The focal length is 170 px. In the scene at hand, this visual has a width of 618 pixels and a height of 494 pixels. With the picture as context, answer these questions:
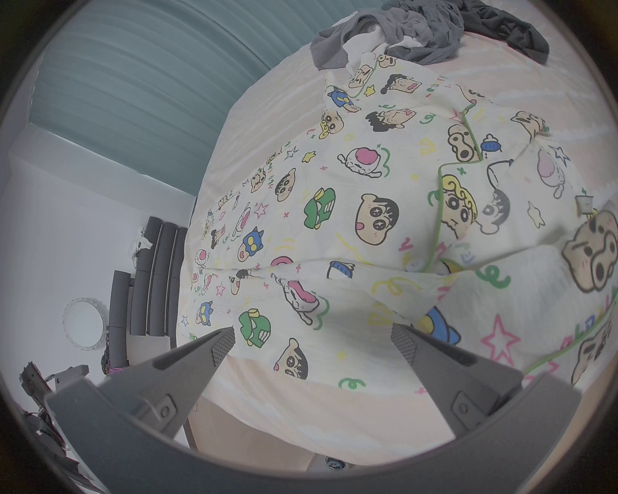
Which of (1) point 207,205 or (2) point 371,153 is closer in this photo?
(2) point 371,153

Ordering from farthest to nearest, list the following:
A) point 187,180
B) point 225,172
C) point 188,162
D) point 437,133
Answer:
point 187,180, point 188,162, point 225,172, point 437,133

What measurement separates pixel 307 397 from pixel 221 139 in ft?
3.010

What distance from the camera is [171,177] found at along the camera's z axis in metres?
1.508

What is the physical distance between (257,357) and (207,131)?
1802 mm

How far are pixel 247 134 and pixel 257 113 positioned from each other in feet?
0.364

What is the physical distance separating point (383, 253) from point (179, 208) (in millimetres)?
2308

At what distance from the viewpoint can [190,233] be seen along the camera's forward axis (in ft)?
1.576

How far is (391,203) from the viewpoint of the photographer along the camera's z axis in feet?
0.448

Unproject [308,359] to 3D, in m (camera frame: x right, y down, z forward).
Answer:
(0.000, 0.097, 0.128)

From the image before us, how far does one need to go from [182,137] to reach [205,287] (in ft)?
5.739

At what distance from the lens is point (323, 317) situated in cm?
13.3

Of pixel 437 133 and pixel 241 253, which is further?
pixel 241 253

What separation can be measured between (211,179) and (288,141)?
379 millimetres

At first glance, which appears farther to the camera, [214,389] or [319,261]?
[214,389]

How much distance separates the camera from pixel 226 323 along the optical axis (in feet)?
0.650

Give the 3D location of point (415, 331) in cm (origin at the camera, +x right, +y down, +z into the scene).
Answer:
(5.4, 4.2, 6.9)

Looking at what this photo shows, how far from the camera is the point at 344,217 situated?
15.5 cm

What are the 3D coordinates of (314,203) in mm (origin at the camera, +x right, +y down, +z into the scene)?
(6, -50, 186)

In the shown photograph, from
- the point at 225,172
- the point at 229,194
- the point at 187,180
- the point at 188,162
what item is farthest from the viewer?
the point at 187,180

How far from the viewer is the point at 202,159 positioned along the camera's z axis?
4.800ft

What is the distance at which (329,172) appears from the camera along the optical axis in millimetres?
185

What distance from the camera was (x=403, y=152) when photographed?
13.9 centimetres
